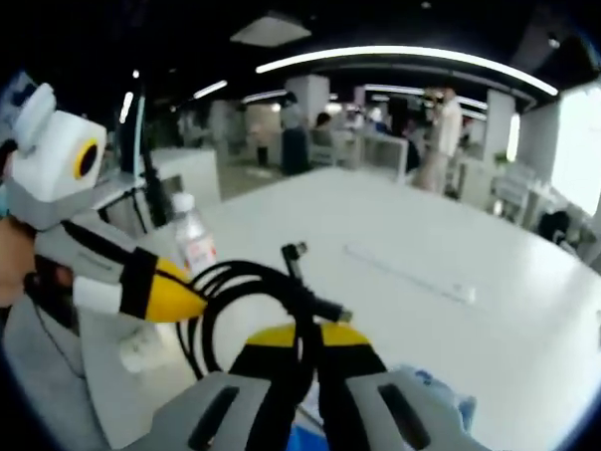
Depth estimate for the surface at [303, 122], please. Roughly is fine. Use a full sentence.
The camera is separated from the surface at [303, 122] by 3.3 m.
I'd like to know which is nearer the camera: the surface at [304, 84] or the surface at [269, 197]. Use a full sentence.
Comparing how far the surface at [304, 84] and the surface at [269, 197] are from the camera, the nearer is the surface at [269, 197].
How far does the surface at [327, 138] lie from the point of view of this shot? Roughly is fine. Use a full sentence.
From where the picture was taken, the surface at [327, 138] is about 2.6 m away.
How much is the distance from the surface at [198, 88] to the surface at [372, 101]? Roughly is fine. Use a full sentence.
The distance from the surface at [198, 88] to the surface at [372, 101] is 4.4 m.
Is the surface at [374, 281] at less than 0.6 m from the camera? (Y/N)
Y.
